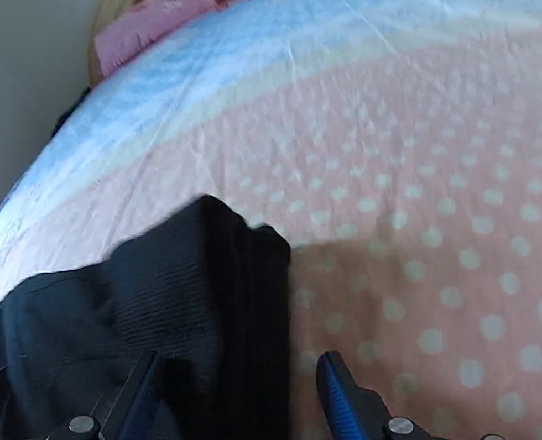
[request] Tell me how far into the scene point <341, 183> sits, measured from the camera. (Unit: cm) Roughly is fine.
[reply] It's 19 cm away.
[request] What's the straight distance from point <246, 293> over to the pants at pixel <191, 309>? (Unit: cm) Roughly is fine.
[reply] 2 cm or so.
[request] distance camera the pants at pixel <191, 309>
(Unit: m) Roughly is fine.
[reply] About 0.12 m from the camera.
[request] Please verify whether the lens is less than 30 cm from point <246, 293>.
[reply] yes
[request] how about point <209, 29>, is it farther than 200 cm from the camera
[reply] no
